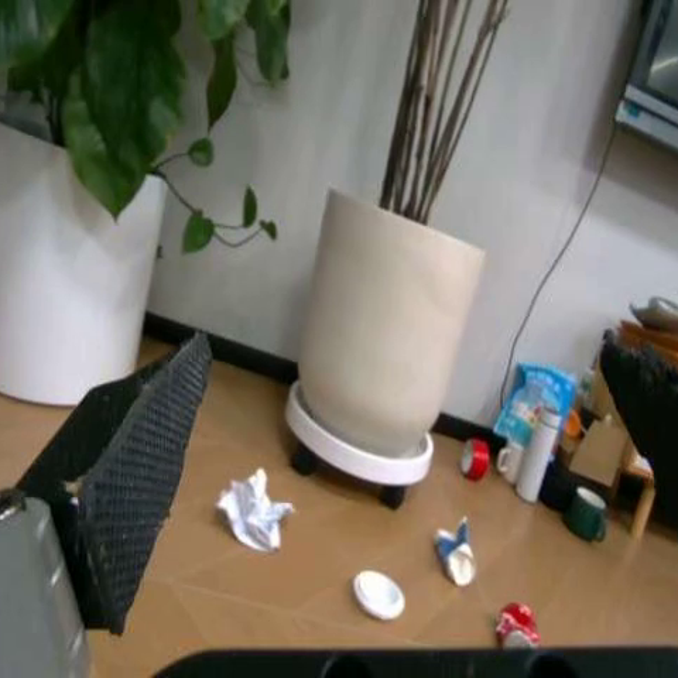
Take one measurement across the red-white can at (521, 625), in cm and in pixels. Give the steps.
Real size ≈ 7.4 cm
Edges: (496, 625), (536, 625)
Size in the image = 536 − 496 = 40 px
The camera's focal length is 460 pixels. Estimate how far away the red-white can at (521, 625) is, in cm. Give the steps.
Depth = focal length × real size / size in the image = 460 × 7.4 / 40 = 85.1 cm
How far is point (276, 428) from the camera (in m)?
1.24
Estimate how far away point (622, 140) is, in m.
1.50
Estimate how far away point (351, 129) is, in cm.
141.2
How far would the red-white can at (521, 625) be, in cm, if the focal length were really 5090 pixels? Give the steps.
Depth = focal length × real size / size in the image = 5090 × 7.4 / 40 = 941.6 cm
